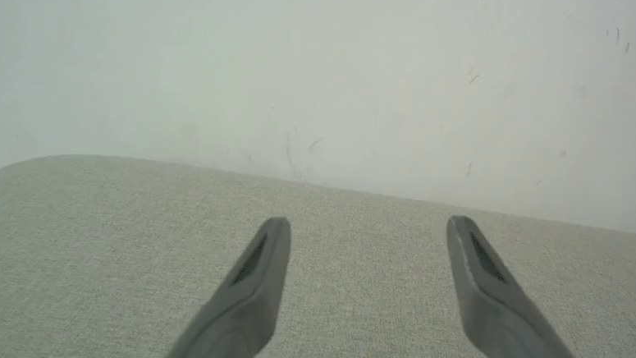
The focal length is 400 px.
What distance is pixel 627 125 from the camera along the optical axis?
0.498m

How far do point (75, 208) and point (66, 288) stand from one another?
0.113m

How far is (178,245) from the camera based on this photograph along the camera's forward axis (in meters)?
0.338

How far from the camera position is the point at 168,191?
0.422 metres

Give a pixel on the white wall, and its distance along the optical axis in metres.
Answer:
[386, 8], 0.492 metres

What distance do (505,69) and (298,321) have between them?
0.414m

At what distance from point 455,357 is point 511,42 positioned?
0.400 metres

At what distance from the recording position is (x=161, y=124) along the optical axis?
0.624 metres

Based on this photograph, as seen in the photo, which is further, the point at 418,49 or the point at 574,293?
the point at 418,49

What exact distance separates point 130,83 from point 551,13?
0.560 meters

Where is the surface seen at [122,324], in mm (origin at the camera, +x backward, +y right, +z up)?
(-264, -115, -87)

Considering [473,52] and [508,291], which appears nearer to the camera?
[508,291]

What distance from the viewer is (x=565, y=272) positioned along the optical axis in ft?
1.091

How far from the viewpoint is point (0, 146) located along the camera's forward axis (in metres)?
0.688

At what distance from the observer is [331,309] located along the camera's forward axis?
27.8 cm

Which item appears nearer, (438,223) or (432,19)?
(438,223)

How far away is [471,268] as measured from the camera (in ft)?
0.269

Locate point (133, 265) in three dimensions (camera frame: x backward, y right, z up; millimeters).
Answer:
(-314, -129, -62)
